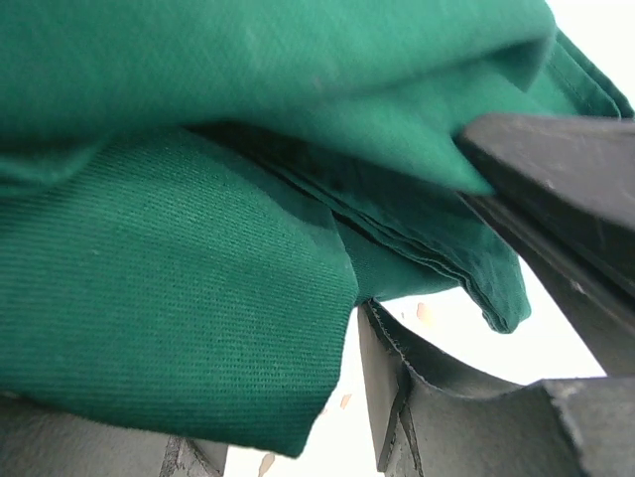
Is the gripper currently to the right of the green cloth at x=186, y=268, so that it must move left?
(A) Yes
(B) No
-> A
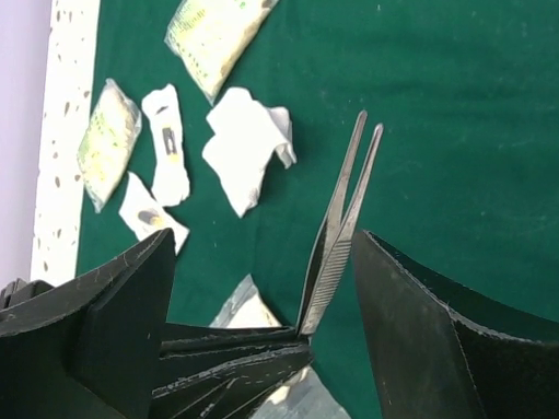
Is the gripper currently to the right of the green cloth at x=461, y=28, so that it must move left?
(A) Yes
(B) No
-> B
